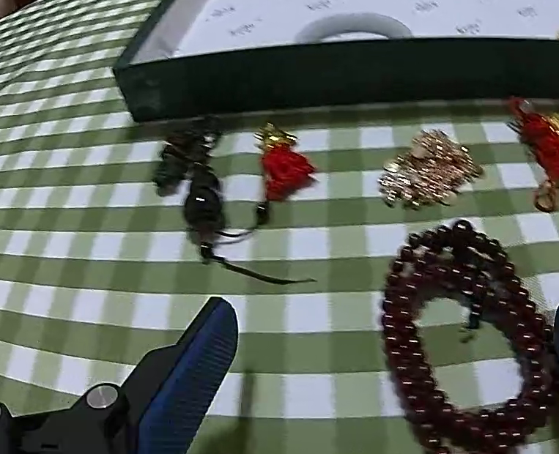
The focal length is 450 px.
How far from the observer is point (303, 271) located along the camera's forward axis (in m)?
0.158

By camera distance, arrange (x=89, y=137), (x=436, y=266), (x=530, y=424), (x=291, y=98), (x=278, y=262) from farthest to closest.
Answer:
(x=89, y=137)
(x=291, y=98)
(x=278, y=262)
(x=436, y=266)
(x=530, y=424)

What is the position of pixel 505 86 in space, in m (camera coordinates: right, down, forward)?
(0.108, -0.069, 0.193)

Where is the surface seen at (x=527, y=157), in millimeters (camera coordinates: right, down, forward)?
(106, -30, 172)

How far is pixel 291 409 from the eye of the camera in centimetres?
12.8

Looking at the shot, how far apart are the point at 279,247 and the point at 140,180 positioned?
0.269 feet

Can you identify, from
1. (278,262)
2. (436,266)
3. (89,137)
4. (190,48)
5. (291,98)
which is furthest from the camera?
(190,48)

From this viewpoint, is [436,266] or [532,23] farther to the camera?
[532,23]

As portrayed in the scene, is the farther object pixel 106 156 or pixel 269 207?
pixel 106 156

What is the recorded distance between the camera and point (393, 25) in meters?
0.246

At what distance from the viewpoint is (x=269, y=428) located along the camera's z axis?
0.125 meters

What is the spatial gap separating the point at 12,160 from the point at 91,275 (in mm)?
125

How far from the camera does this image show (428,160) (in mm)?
174

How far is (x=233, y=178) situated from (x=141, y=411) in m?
0.129

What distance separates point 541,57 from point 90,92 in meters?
0.269

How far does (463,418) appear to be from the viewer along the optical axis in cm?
10.8

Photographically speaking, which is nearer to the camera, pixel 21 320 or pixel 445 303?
pixel 445 303

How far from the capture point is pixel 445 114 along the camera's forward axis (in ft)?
0.650

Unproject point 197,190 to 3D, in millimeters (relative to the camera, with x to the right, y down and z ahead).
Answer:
(-33, -14, 176)

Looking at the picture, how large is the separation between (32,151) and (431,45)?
0.230 metres

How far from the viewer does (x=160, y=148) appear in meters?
0.218

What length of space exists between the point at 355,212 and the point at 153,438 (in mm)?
119

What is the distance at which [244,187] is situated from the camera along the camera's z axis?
0.190 m
